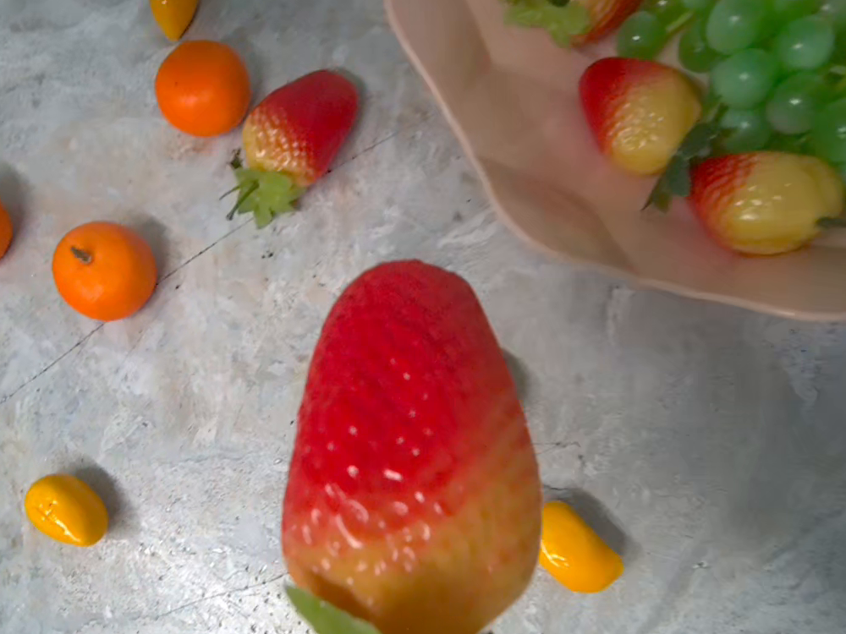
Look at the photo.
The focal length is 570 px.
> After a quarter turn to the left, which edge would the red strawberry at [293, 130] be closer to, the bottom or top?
bottom
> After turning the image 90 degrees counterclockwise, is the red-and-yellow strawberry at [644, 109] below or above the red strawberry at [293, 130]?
above
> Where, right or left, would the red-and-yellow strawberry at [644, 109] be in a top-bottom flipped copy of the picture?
right
